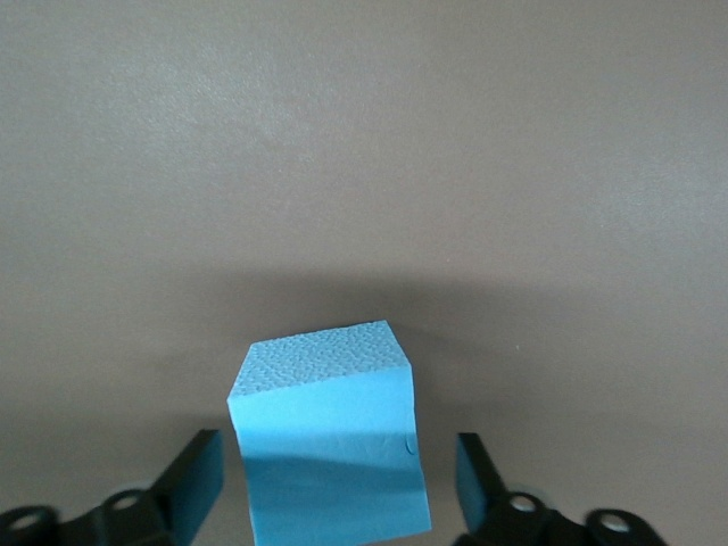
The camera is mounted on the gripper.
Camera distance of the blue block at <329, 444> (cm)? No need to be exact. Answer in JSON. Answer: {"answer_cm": 14}
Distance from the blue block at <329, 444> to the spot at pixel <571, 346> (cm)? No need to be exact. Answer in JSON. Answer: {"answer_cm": 13}
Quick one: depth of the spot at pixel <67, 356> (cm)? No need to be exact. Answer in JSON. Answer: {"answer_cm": 19}
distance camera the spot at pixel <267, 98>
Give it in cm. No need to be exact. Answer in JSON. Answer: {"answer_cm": 18}
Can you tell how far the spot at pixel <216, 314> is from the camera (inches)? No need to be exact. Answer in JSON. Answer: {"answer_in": 7}
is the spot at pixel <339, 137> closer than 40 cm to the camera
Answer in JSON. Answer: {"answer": true}
